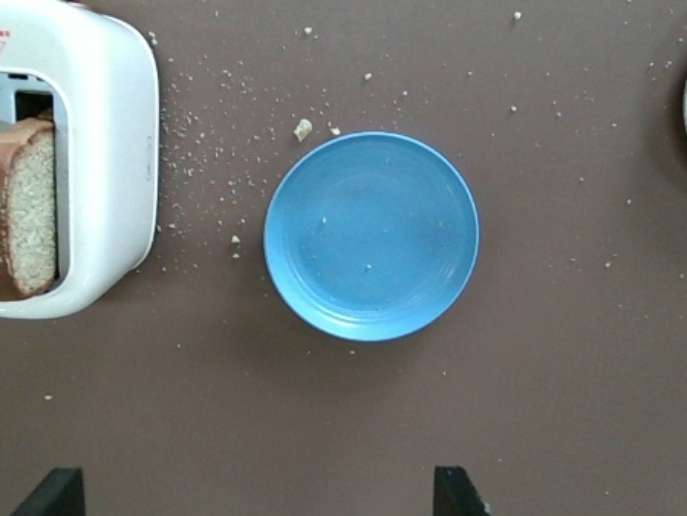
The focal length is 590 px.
### Quick sanity check: is the white toaster located at x=23, y=54 closer than 500 millimeters to the end effector tips?
yes

### Figure out if the end effector must move up or down in its own image frame to point at the blue plate located at x=371, y=235.
up

### For alignment with the blue plate located at x=371, y=235, would you move the gripper left or right?
right

### gripper pushed 600 millimeters where it points... still short of the blue plate located at x=371, y=235?
no

